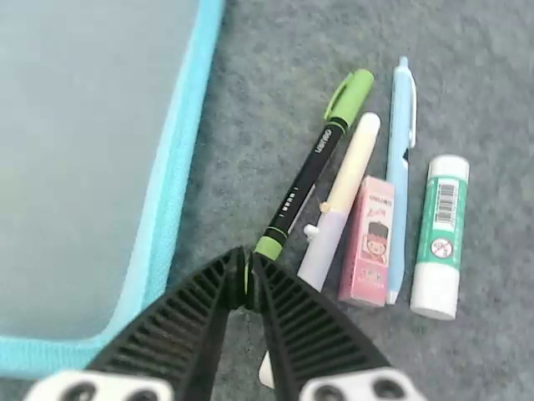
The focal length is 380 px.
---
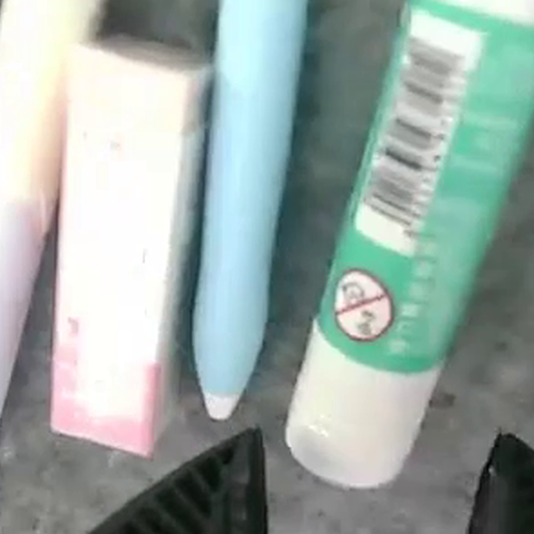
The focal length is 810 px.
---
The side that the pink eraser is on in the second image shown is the left.
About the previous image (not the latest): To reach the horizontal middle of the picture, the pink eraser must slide left.
